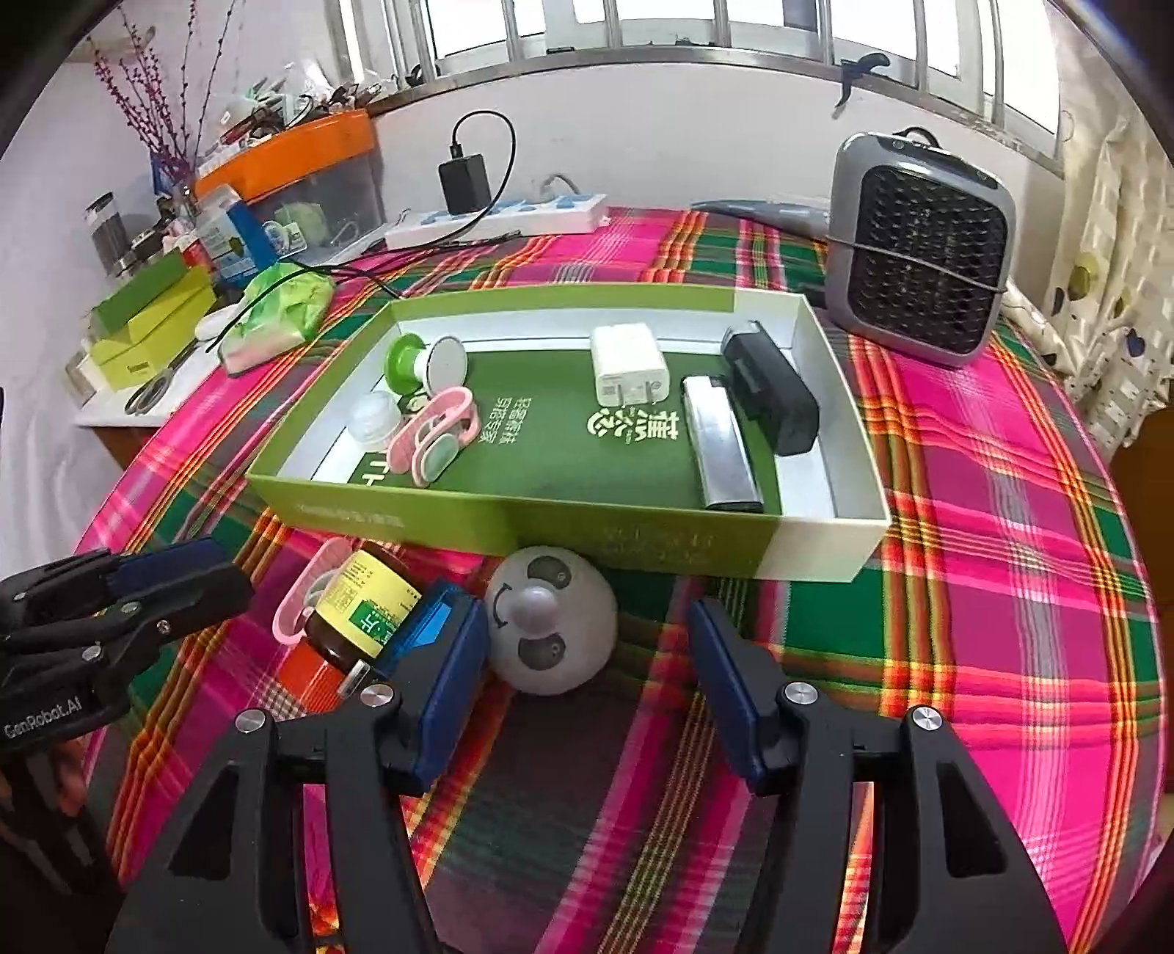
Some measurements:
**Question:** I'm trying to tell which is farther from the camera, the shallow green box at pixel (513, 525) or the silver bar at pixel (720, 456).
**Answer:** the silver bar

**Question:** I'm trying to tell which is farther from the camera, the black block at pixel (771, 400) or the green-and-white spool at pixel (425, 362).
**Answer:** the green-and-white spool

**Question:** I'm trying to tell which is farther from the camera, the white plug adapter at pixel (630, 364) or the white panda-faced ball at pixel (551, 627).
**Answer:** the white plug adapter

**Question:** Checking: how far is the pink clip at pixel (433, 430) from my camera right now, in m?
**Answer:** 0.178 meters

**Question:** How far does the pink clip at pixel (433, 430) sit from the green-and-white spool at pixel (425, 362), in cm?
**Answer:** 4.5 centimeters

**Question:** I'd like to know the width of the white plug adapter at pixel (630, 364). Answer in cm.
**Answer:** 3.2 centimeters

